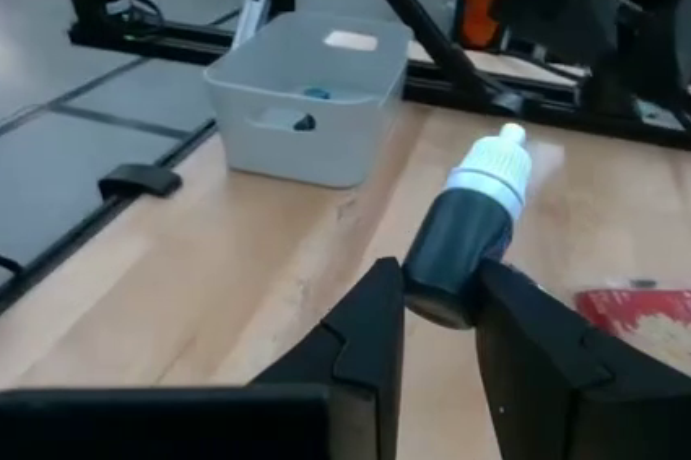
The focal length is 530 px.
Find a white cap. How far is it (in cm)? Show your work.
Position in the image: (493, 173)
Opposite edges: (469, 151), (528, 178)
Size in pixels = sqrt((528 - 469)^2 + (178 - 151)^2) = 65 px
True size: about 1.5 cm
Distance = focal length * true size / size in pixels = 530 * 1.5 / 65 = 12.2 cm
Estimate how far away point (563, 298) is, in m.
0.344
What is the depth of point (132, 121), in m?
2.265
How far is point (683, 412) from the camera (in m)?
0.041
